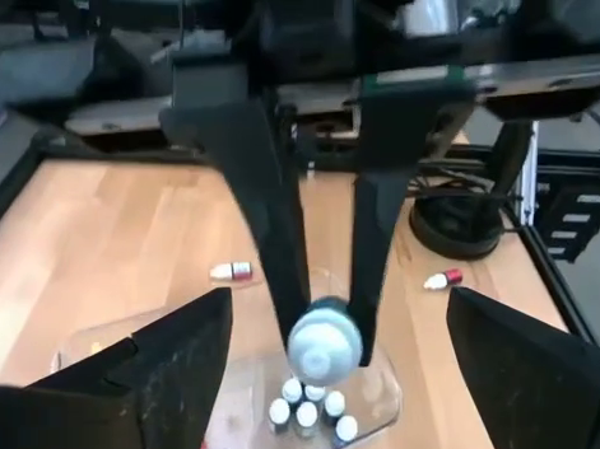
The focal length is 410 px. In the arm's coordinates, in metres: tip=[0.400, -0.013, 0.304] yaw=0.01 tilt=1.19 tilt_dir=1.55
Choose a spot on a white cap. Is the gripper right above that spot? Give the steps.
White cap: pixel (347, 428)
Spot straight below the gripper: (343, 309)
Gap right in the picture ≈ 0.041 m
Gap up in the picture ≈ 0.082 m, ignoring height (the point only appears below the landing spot because of the viewpoint)
Picture right, in the arm's axes = (cos(yaw), sin(yaw)) = (cos(0.01), sin(0.01)) = (1.000, 0.010)
Picture up, in the arm's axes = (-sin(yaw), cos(yaw)) = (-0.010, 1.000)
Move = gap right * picture right + gap up * picture up = 0.041 * (1.000, 0.010) + 0.082 * (-0.010, 1.000) = (0.040, 0.082) m
Goal = tip + move = (0.400, -0.013) + (0.040, 0.082) = (0.440, 0.069) m
Distance to move = sqrt(0.040^2 + 0.082^2) = 0.091 m
Lined up (within 0.02 m)? 0.091 >= 0.02, so no
